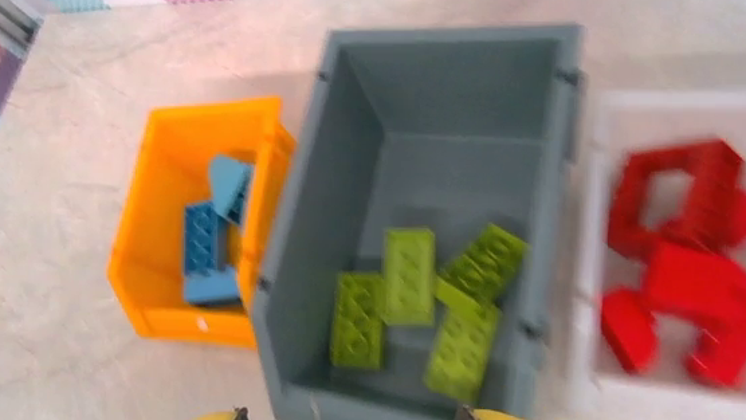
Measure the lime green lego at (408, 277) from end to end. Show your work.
Physical span ~ 6.5 cm
Edges: (408, 324), (410, 229)
Span in pixels = sqrt((410 - 408)**2 + (324 - 229)**2) = 95 px
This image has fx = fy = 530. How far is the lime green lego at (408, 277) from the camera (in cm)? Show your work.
Depth = focal length * physical span / span in pixels = 530 * 6.5 / 95 = 36.3 cm
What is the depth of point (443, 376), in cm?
33.5
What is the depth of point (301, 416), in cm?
32.7
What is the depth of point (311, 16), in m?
0.51
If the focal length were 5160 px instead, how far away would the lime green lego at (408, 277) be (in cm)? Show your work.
Depth = focal length * physical span / span in pixels = 5160 * 6.5 / 95 = 353.1 cm
